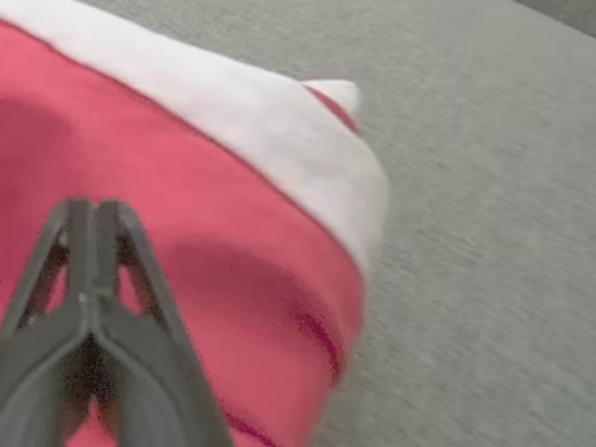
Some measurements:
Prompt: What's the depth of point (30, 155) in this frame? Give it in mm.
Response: 128 millimeters

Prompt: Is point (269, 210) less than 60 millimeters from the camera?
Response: No

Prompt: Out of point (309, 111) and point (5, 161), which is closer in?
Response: Point (5, 161)

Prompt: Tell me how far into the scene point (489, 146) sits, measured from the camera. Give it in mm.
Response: 250 millimeters

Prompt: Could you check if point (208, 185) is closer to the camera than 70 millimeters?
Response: No

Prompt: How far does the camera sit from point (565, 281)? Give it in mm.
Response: 223 millimeters

